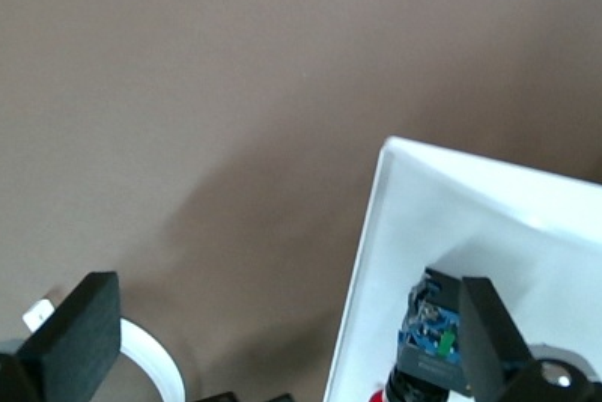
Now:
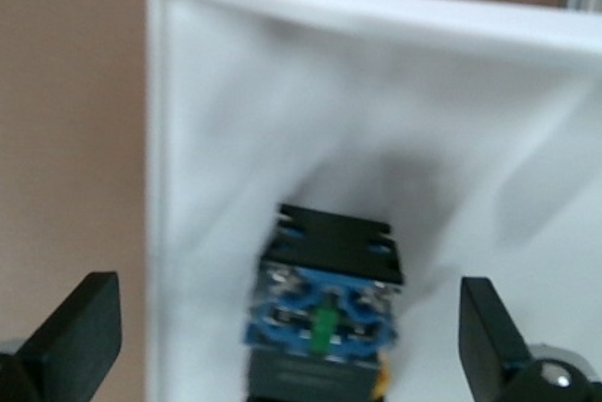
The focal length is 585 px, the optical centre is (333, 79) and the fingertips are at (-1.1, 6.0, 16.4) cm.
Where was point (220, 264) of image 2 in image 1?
[393, 297]
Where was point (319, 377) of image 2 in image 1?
[440, 369]
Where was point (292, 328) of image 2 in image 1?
[429, 339]
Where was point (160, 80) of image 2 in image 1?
[382, 197]
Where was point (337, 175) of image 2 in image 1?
[461, 257]
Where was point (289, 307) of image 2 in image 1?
[429, 327]
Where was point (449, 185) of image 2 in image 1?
[532, 276]
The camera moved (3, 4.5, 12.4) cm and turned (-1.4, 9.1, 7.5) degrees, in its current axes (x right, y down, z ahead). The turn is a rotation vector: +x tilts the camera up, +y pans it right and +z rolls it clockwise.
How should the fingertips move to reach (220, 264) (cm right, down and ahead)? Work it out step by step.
Match in image 1: (393, 297)
Lens distortion: small
Corrected for the turn = (393, 297) rotated by (1.4, -9.1, -7.5) degrees = (327, 276)
Parallax in x = 327 - 220 = 107 px
Pixels from centre = 327 - 333 = -6 px
Depth = (focal length × move right - pixels from centre × move ahead) / parallax = (585 × 3 - (-6) × 12.4) / 107 = (1755 - (-74.4)) / 107 = 1829.4 / 107 = 17.1 cm
Right of the camera = (x - centre x) × depth / focal length = (220 - 333) × 17.1 / 585 = -3.3 cm
Down from the camera = (y - centre y) × depth / focal length = (264 - 79) × 17.1 / 585 = 5.4 cm
From the fingertips = (right, down, depth) - fingertips = (-3.3, 5.4, 17.1) - (-1.1, 6.0, 16.4) = (-2.2, -0.6, 0.7) cm
Between the fingers? maybe
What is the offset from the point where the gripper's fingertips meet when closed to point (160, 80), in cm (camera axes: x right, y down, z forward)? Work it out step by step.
Match in image 1: (382, 197)
Lens distortion: small
Corrected for the turn = (382, 197) rotated by (1.4, -9.1, -7.5) degrees = (303, 181)
Parallax in x = 303 - 160 = 143 px
Pixels from centre = 303 - 333 = -30 px
Depth = (focal length × move right - pixels from centre × move ahead) / parallax = (585 × 3 - (-30) × 12.4) / 143 = (1755 - (-372)) / 143 = 2127 / 143 = 14.9 cm
Right of the camera = (x - centre x) × depth / focal length = (160 - 333) × 14.9 / 585 = -4.4 cm
Down from the camera = (y - centre y) × depth / focal length = (80 - 79) × 14.9 / 585 = 0.0 cm
From the fingertips = (right, down, depth) - fingertips = (-4.4, 0.0, 14.9) - (-1.1, 6.0, 16.4) = (-3.3, -6.0, -1.5) cm
Between the fingers? no
